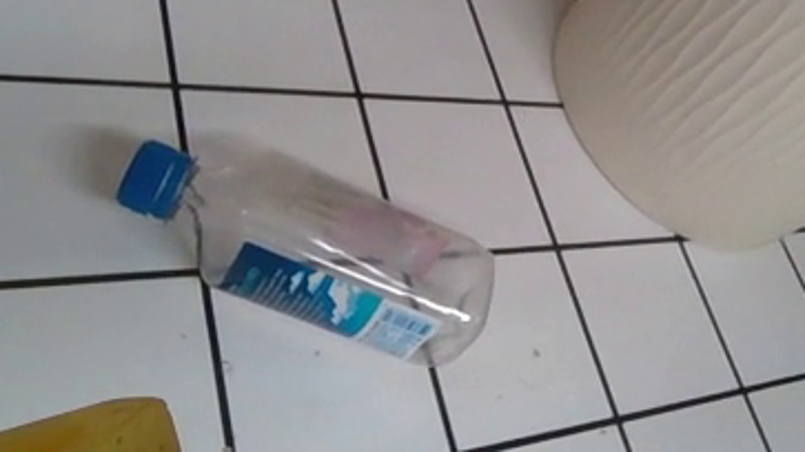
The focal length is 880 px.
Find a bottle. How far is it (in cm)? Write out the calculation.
Location: (291, 240)
Edge pixels: (124, 173), (486, 312)
Span in pixels = sqrt((486 - 124)^2 + (312 - 173)^2) = 388 px
True span: about 16.5 cm
Depth = focal length * true span / span in pixels = 880 * 16.5 / 388 = 37.4 cm
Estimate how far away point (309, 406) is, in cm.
37.8
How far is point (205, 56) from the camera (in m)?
0.451
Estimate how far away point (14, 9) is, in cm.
40.9
